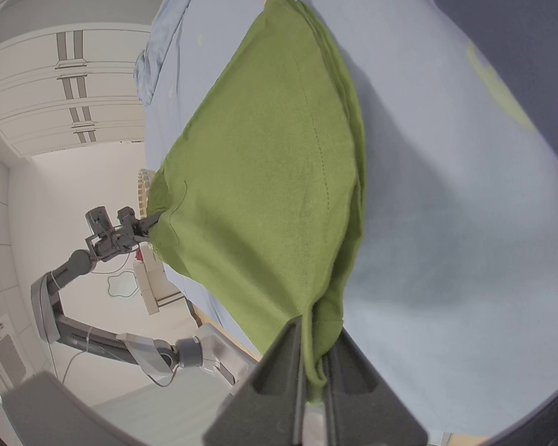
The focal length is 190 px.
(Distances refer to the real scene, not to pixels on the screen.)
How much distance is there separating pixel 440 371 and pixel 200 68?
0.47 m

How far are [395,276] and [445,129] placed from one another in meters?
0.08

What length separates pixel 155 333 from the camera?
2.92 metres

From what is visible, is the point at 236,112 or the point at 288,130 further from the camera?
the point at 236,112

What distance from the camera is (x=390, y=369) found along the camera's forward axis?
107 mm

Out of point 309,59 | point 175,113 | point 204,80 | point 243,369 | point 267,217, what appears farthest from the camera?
point 175,113

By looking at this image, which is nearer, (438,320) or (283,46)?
(438,320)

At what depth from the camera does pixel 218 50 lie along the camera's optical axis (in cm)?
22.0

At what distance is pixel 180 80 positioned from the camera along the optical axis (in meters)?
0.37

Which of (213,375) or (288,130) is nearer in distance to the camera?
(288,130)

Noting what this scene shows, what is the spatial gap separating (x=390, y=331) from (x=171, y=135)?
1.887 ft

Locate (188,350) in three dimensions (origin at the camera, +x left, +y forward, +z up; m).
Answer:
(0.257, 0.458, -0.342)

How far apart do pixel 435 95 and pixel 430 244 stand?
0.08 meters

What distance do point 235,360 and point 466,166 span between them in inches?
20.41

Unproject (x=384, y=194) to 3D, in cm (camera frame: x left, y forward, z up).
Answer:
(-5.7, 9.6, 1.6)

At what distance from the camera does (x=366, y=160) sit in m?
0.10

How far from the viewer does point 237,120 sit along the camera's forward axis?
0.17 meters

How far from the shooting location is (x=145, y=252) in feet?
8.99

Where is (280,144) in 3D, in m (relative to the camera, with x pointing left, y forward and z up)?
(0.000, 0.134, 0.056)

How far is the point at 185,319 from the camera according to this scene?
330.4cm

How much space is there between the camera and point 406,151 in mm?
82

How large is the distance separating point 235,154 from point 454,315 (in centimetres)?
20.7

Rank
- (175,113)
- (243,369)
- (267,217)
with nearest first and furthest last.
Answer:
1. (267,217)
2. (243,369)
3. (175,113)
